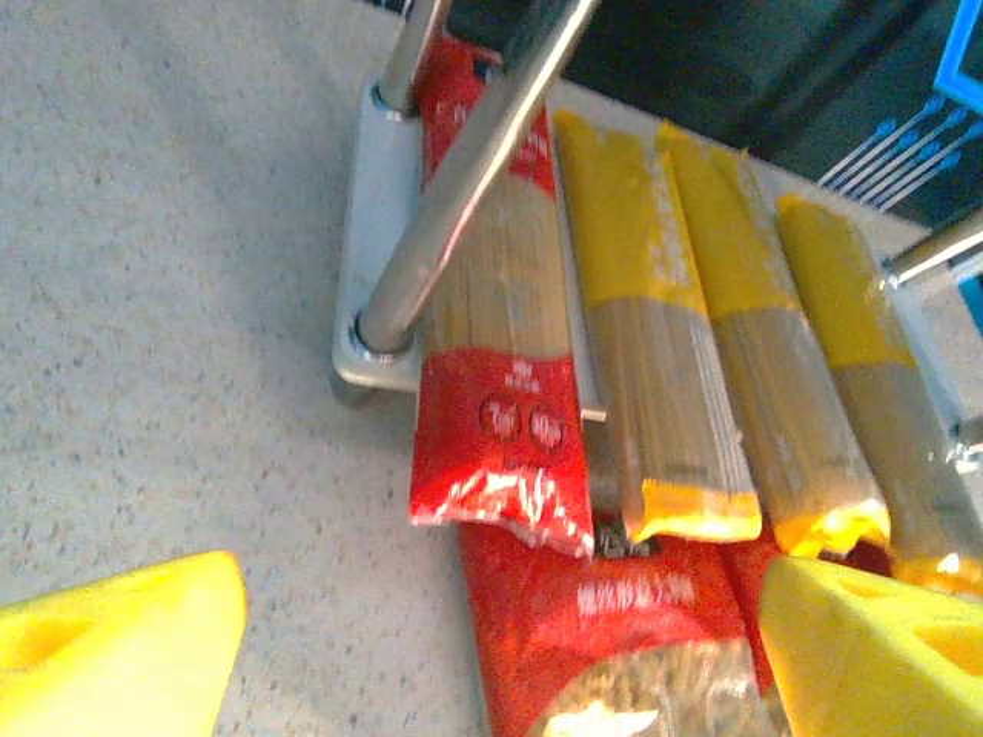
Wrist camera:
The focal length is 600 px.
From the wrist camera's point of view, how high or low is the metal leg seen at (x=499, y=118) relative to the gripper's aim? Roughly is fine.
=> 6 cm up
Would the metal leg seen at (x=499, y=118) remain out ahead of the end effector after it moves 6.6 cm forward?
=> yes
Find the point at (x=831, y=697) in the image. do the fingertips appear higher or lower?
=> higher
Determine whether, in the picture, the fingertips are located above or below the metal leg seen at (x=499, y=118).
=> below
